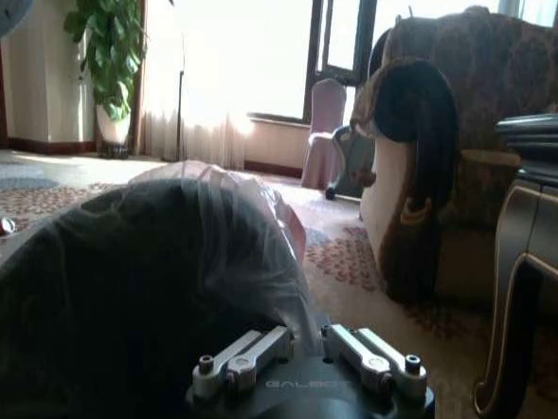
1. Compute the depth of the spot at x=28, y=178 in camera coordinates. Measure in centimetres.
213.5 centimetres.
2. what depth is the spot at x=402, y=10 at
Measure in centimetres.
346.5 centimetres.
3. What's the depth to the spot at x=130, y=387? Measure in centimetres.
19.7 centimetres.
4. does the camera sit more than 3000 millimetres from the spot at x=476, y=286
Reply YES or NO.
NO.
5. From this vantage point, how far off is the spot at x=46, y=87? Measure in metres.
3.028 metres.
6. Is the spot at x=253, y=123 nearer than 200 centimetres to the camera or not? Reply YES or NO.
NO.
